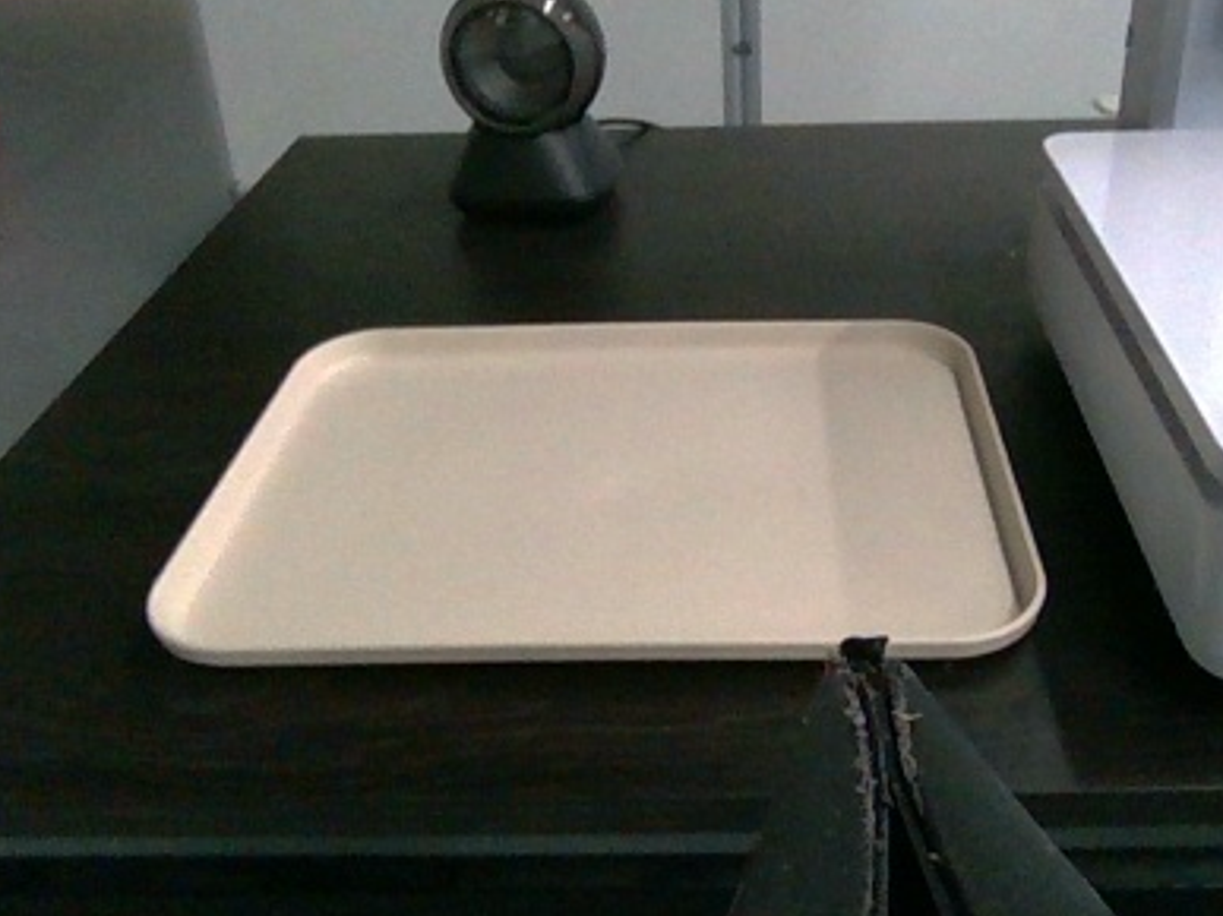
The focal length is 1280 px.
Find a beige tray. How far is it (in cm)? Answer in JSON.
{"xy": [491, 491], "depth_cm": 50.1}
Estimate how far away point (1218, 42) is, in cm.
63.4
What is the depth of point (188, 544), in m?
0.457
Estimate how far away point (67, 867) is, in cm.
38.1
